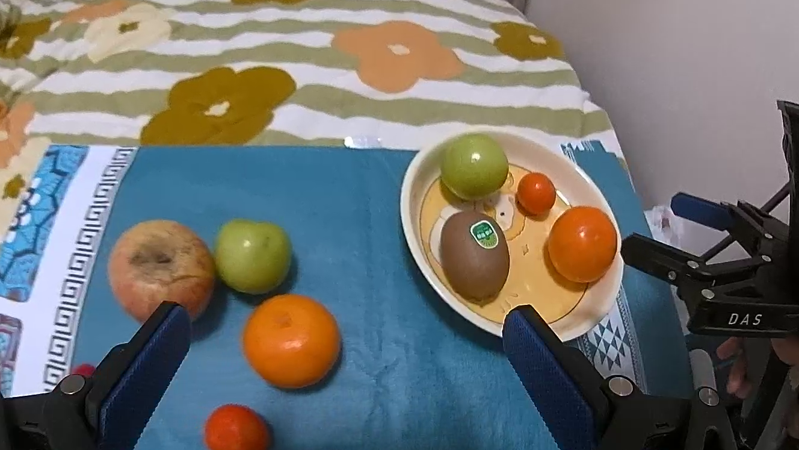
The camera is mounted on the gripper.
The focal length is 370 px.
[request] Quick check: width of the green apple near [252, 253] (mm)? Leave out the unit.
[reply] 50
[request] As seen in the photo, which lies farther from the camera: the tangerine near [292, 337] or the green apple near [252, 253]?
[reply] green apple
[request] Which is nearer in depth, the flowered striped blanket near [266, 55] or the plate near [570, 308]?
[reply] plate
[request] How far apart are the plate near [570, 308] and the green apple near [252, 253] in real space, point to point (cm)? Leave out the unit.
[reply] 24.1
